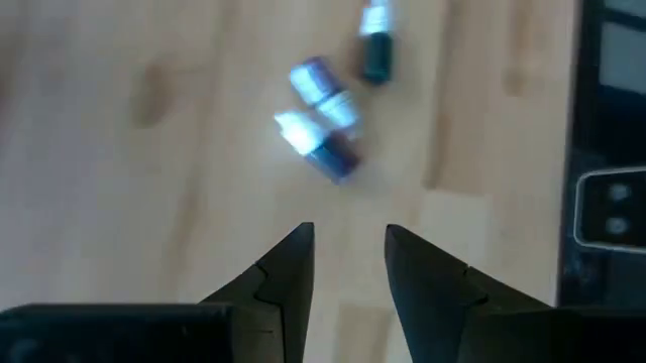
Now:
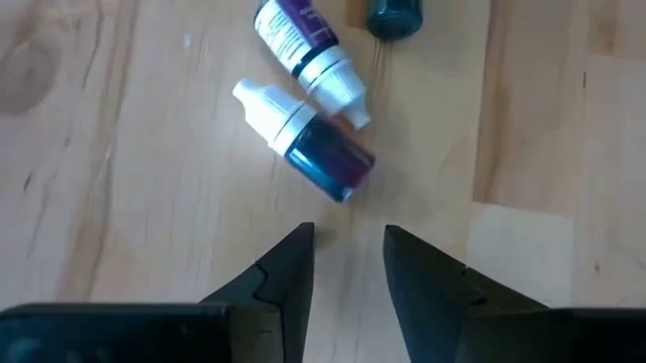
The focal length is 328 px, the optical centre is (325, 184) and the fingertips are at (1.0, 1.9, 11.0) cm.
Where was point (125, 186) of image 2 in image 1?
[209, 177]
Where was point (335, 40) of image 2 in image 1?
[341, 89]
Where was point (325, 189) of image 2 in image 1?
[329, 177]
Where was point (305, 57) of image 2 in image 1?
[323, 99]
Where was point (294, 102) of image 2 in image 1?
[314, 125]
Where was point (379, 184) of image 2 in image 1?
[364, 176]
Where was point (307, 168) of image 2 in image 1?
[320, 164]
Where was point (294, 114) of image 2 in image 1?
[314, 132]
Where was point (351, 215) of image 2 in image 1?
[346, 196]
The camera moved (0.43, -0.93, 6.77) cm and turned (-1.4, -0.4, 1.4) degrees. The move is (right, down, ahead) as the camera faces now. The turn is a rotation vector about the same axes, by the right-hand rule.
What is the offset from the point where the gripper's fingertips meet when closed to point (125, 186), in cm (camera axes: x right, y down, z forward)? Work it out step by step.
Same point in image 1: (209, 177)
Lens distortion: small
Without the rotation = (209, 177) rotated by (1.4, 0.4, -1.4) degrees = (211, 172)
Parallax in x = 211 - 125 = 86 px
Pixels from centre = 211 - 325 = -114 px
Depth = (focal length * move right - pixels from centre * move ahead) / parallax = (328 * 0.43 - (-114) * 6.77) / 86 = (141.04 - (-771.78)) / 86 = 912.82 / 86 = 10.6 cm
Right of the camera = (x - centre x) * depth / focal length = (125 - 325) * 10.6 / 328 = -6.5 cm
Down from the camera = (y - centre y) * depth / focal length = (186 - 184) * 10.6 / 328 = 0.1 cm
Offset = (right, down, depth) - fingertips = (-6.5, 0.1, 10.6) - (1.0, 1.9, 11.0) = (-7.5, -1.8, -0.4) cm
Between the fingers? no
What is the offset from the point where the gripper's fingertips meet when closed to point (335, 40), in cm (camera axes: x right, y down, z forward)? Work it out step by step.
Same point in image 1: (341, 89)
Lens distortion: small
Without the rotation = (341, 89) rotated by (1.4, 0.4, -1.4) degrees = (341, 80)
Parallax in y = 80 - 40 = 40 px
Pixels from centre = 80 - 184 = -104 px
Depth = (focal length * move down - pixels from centre * move ahead) / parallax = (328 * (-0.93) - (-104) * 6.77) / 40 = (-305.04 - (-704.08)) / 40 = 399.04 / 40 = 10.0 cm
Right of the camera = (x - centre x) * depth / focal length = (335 - 325) * 10.0 / 328 = 0.3 cm
Down from the camera = (y - centre y) * depth / focal length = (40 - 184) * 10.0 / 328 = -4.4 cm
Offset = (right, down, depth) - fingertips = (0.3, -4.4, 10.0) - (1.0, 1.9, 11.0) = (-0.7, -6.3, -1.0) cm
Between the fingers? no
